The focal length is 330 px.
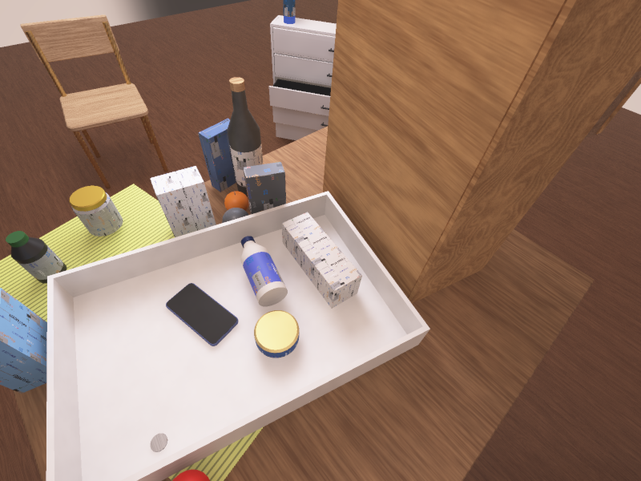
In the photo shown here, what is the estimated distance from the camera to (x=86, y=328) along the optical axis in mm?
633

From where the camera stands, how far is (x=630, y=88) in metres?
0.514

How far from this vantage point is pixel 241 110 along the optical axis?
0.716 metres

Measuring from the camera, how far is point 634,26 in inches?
13.90

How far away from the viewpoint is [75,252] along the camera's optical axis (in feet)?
2.442

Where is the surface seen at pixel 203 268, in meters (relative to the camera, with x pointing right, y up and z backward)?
(-0.263, -0.064, -0.733)

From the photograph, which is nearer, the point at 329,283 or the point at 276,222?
the point at 329,283

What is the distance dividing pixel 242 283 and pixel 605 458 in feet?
5.621

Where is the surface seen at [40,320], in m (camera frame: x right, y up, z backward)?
(-0.492, -0.140, -0.575)

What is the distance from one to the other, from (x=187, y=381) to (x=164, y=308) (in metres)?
0.162

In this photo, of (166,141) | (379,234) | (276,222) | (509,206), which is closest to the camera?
(509,206)

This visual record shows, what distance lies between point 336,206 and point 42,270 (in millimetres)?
629

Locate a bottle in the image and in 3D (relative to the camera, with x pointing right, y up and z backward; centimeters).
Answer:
(262, 273), at (-11.7, -6.7, -66.0)

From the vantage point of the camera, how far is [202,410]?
1.821 ft

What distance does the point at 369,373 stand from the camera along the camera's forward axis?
0.614 m

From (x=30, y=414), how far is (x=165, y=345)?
220 millimetres

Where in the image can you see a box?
(218, 155)

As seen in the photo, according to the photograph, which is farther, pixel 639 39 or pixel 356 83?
pixel 356 83

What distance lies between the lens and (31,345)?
522 millimetres
